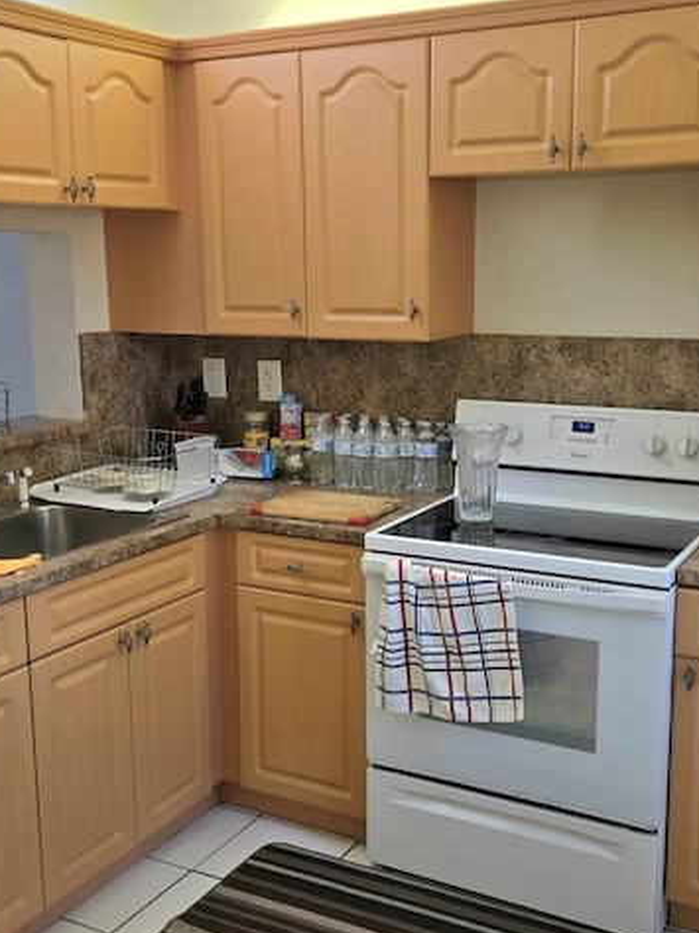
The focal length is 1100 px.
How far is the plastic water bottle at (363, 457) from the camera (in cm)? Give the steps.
Edge pixels: (363, 414), (363, 491)
Real span ≈ 22.2 cm
Span in the image = 491 - 414 = 77 px
Depth = focal length * real span / span in the image = 1100 * 22.2 / 77 = 317.1 cm
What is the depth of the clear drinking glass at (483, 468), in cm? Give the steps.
Edge pixels: (480, 424), (478, 525)
Real span ≈ 25.6 cm
Span in the image = sqrt((480 - 478)^2 + (525 - 424)^2) = 101 px
Depth = focal length * real span / span in the image = 1100 * 25.6 / 101 = 278.8 cm
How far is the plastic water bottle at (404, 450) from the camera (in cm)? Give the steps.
Edge pixels: (405, 418), (406, 491)
Real span ≈ 21.1 cm
Span in the image = sqrt((406 - 405)^2 + (491 - 418)^2) = 73 px
Depth = focal length * real span / span in the image = 1100 * 21.1 / 73 = 317.9 cm
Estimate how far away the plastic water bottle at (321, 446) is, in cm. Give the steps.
Edge pixels: (321, 414), (322, 485)
Real span ≈ 20.9 cm
Span in the image = sqrt((322 - 321)^2 + (485 - 414)^2) = 71 px
Depth = focal length * real span / span in the image = 1100 * 20.9 / 71 = 323.8 cm
